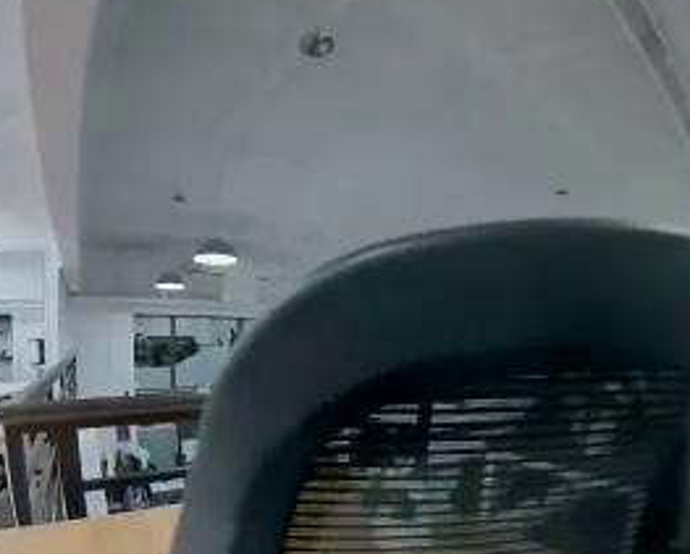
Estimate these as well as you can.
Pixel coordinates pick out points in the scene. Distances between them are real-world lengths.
Calculate the distance from the spot at pixel (x=402, y=145) to the spot at pixel (x=641, y=190).
329 cm
Calculate the distance from the spot at pixel (x=24, y=518) to the spot at pixel (x=520, y=72).
423 cm
Calculate the distance from the spot at pixel (x=142, y=442) to the spot at pixel (x=192, y=153).
652 cm
Give me the range from the camera to the spot at pixel (x=142, y=442).
770 cm
Range to the spot at pixel (x=229, y=61)?
326 cm
